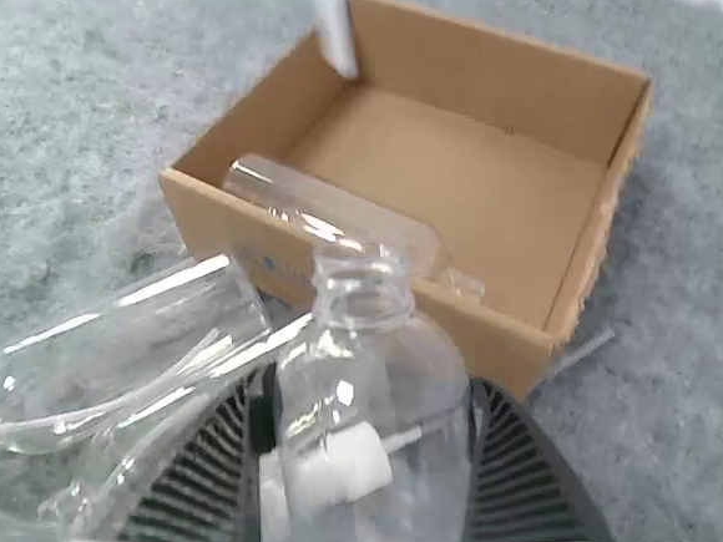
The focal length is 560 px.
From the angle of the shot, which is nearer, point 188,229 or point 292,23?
point 188,229

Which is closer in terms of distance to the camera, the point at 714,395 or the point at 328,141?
the point at 714,395

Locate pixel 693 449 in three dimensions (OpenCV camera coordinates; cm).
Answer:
(12.4, 6.7, 20.5)

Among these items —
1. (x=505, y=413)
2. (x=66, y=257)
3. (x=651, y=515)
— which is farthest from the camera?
(x=66, y=257)

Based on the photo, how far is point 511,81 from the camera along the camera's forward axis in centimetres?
28.0

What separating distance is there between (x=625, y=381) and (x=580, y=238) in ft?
0.242

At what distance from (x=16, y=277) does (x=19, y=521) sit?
112mm

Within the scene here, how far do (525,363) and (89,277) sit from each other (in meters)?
0.196

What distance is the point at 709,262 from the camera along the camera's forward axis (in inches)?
9.84

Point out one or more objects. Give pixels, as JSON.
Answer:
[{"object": "clear plastic bottle", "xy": [369, 390]}, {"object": "open cardboard box", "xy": [612, 202]}]

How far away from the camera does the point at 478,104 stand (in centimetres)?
30.2

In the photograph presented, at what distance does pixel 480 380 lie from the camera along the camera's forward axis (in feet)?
0.410

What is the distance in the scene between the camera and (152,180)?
0.975 ft

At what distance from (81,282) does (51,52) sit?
19.0 centimetres

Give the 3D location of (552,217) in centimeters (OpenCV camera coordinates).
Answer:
(9.4, -2.6, 27.3)

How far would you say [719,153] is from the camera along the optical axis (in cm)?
28.8

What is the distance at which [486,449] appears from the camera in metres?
0.103

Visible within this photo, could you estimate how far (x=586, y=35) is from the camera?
13.87 inches
